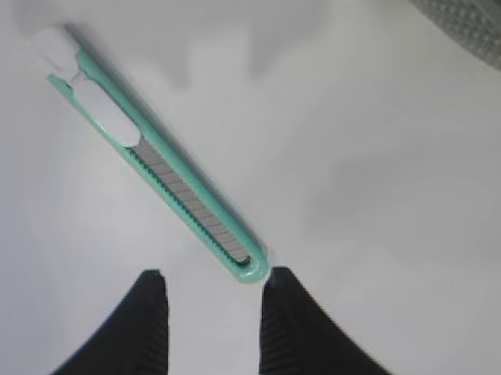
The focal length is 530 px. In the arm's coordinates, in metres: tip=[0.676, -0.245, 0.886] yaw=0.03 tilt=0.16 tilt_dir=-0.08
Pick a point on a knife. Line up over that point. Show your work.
Knife: pixel (156, 165)
Where the gripper would land: (173, 147)
Offset right in the image ~ -0.007 m
Offset up in the image ~ -0.007 m
Image right, in the arm's axes = (cos(yaw), sin(yaw)) = (cos(0.03), sin(0.03)) = (1.000, 0.030)
Image up, in the arm's axes = (-sin(yaw), cos(yaw)) = (-0.030, 1.000)
Move = offset right * image right + offset up * image up = -0.007 * (1.000, 0.030) + (-0.007) * (-0.030, 1.000) = (-0.007, -0.007) m
New position = tip + move = (0.676, -0.245) + (-0.007, -0.007) = (0.669, -0.252) m
Length of the move = sqrt((-0.007)**2 + (-0.007)**2) = 0.010 m
Lined up to begin with (within 0.02 m)? 0.010 < 0.02, so yes
